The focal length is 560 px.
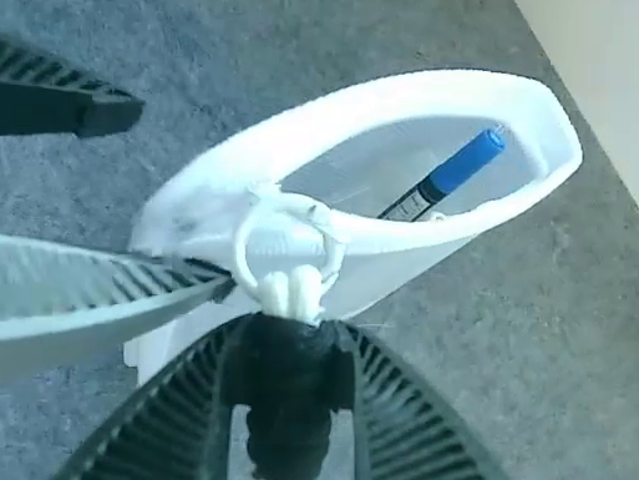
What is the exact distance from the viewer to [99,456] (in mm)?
81

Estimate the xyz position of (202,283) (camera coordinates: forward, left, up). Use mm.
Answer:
(127, 26, -10)

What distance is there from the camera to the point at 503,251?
407mm

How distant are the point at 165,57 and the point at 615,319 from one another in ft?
1.230

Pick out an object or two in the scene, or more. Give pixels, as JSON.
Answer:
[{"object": "pouch", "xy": [411, 263]}, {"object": "pen", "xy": [449, 175]}]

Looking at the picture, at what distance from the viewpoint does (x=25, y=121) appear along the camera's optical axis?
14.0cm

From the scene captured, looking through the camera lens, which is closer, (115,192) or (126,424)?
(126,424)

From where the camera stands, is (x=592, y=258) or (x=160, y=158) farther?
(x=592, y=258)

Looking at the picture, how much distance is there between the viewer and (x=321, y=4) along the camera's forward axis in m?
0.416

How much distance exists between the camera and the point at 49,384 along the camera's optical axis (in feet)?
0.939

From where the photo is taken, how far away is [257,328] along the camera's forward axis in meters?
0.112

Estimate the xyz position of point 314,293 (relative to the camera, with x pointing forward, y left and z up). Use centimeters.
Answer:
(10.9, 0.1, -1.0)

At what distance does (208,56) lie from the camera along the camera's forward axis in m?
0.370

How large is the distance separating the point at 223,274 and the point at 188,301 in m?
0.011

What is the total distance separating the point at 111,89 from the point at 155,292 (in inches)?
2.47

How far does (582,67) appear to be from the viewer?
46.9cm

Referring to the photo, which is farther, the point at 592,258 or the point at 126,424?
the point at 592,258

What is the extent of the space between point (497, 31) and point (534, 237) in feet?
0.600
